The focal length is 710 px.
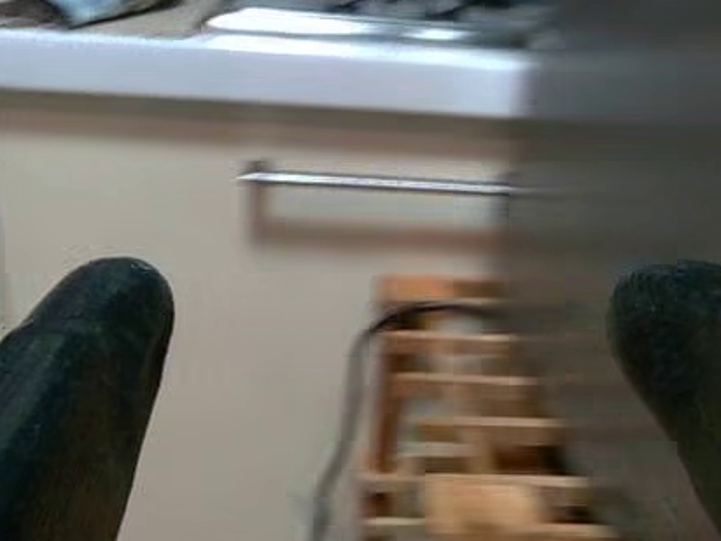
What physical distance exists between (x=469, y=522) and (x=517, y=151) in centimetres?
22.9

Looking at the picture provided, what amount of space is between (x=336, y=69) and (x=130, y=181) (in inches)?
6.40

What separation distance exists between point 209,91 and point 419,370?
0.25m

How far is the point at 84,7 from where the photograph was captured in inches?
18.00

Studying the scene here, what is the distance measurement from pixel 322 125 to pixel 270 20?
0.09 metres

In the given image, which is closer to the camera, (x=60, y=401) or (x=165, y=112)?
(x=60, y=401)

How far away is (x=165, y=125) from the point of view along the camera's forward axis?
0.47 meters

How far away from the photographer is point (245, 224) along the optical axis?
19.74 inches

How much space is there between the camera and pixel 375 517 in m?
0.61

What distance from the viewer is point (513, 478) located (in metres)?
0.35

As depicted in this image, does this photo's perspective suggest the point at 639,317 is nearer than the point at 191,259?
Yes

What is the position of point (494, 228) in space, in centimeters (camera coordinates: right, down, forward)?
(9.3, -3.0, 50.6)

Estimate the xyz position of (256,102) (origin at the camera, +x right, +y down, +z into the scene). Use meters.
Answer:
(-0.069, -0.110, 0.460)

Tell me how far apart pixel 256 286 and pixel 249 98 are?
0.464 ft

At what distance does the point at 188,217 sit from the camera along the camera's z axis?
498 millimetres

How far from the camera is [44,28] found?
0.44 m

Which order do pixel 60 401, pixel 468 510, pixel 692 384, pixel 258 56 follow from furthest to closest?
1. pixel 258 56
2. pixel 468 510
3. pixel 692 384
4. pixel 60 401

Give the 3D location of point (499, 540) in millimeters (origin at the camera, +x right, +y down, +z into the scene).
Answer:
(59, 116, 316)

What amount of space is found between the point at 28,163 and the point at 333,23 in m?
0.23

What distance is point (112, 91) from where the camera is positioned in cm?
44.4

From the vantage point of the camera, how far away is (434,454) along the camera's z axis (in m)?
0.37

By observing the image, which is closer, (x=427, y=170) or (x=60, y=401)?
(x=60, y=401)

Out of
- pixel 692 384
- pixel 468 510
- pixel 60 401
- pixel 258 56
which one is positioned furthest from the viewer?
pixel 258 56
